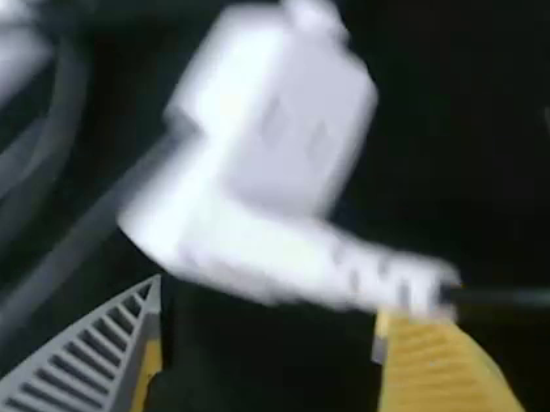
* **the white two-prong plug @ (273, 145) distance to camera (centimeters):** 11.5
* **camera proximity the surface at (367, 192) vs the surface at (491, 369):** surface at (491, 369)
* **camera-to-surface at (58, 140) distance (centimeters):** 13.5
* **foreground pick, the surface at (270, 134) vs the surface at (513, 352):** surface at (270, 134)
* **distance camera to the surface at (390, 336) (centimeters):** 10.9
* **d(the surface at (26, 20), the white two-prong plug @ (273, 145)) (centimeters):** 6.0
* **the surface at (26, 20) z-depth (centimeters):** 12.2
